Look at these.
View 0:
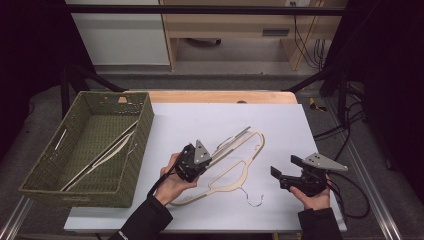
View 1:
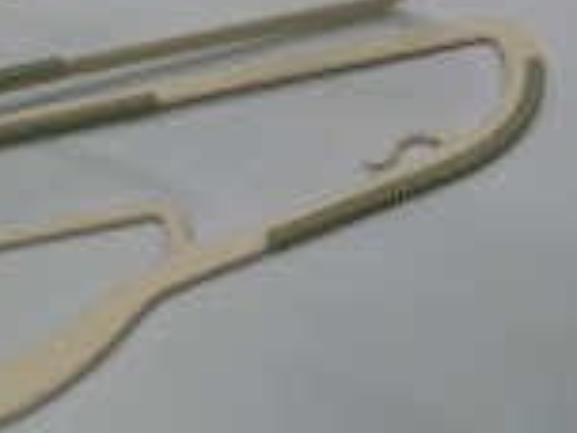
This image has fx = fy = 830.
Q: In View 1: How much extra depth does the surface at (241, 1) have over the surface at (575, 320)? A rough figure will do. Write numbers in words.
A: one hundred eight millimetres
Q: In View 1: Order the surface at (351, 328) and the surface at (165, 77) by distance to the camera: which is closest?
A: the surface at (351, 328)
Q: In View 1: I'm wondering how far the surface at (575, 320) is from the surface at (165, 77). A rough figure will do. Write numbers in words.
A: one hundred sixty-four millimetres
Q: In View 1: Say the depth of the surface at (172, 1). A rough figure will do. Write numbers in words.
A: three hundred thirty-five millimetres
